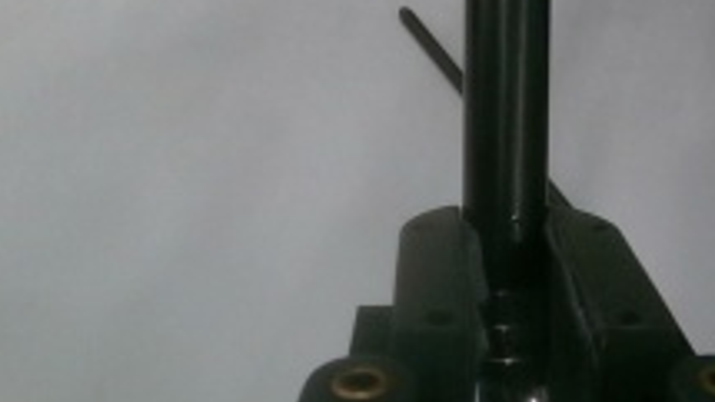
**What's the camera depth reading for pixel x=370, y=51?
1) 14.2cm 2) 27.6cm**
2

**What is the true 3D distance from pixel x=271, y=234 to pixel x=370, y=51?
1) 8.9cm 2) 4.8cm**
1

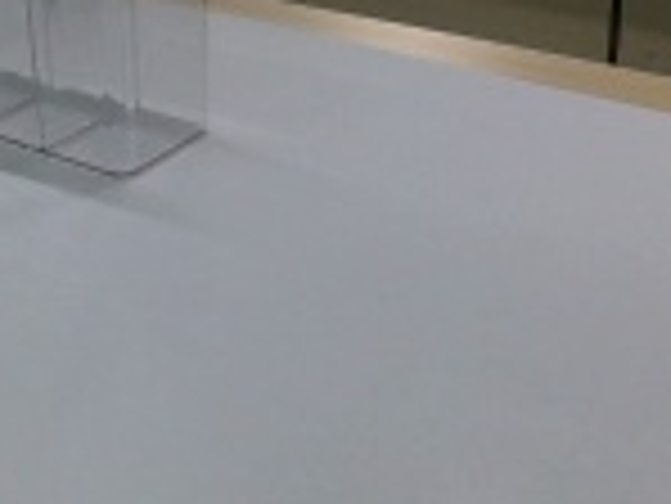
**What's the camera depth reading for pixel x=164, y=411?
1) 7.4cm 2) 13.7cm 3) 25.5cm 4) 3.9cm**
3

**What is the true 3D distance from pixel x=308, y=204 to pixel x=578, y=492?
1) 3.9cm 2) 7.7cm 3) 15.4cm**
3

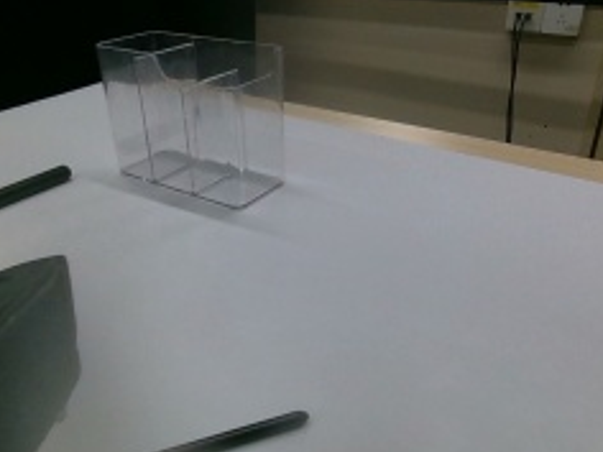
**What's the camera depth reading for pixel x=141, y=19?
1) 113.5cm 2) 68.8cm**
1

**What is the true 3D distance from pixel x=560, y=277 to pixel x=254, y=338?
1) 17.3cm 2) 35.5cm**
1

